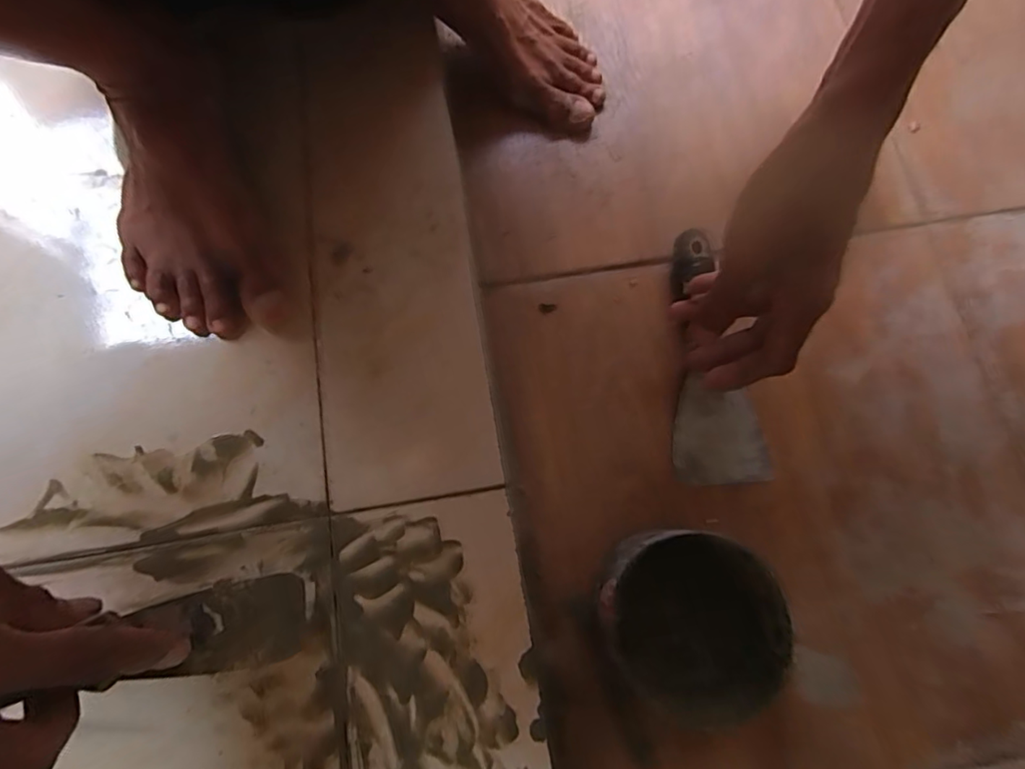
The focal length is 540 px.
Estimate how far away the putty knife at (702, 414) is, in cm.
42.5
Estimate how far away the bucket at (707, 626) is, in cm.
34.9
